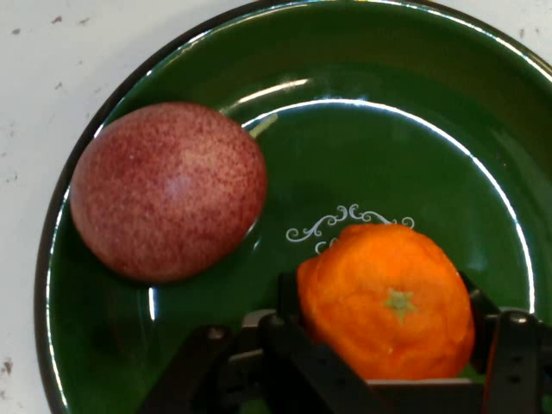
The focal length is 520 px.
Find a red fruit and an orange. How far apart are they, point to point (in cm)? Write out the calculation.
Red fruit: pixel (167, 196), depth: about 15.9 cm
Orange: pixel (384, 297), depth: about 14.9 cm
Gap in the image plane: about 7.0 cm
Depth gap = 15.9 - 14.9 = 1.0 cm
Total distance = sqrt(gap in the image plane^2 + depth gap^2) = sqrt(7.0^2 + 1.0^2) = 7.1 cm
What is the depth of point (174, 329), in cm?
20.7
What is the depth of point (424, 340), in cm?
14.4
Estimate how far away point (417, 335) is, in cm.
14.4
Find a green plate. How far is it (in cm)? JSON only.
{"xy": [412, 120], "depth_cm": 23.0}
